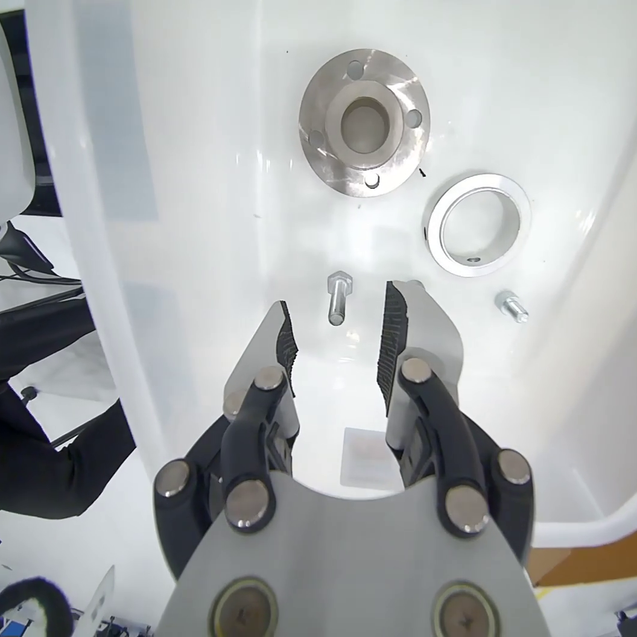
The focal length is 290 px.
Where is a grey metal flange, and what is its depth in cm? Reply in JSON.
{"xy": [365, 123], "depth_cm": 11.0}
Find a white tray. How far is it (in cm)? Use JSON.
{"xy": [593, 337], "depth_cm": 17.8}
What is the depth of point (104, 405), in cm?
122.1
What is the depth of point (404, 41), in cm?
11.1
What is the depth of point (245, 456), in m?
0.066
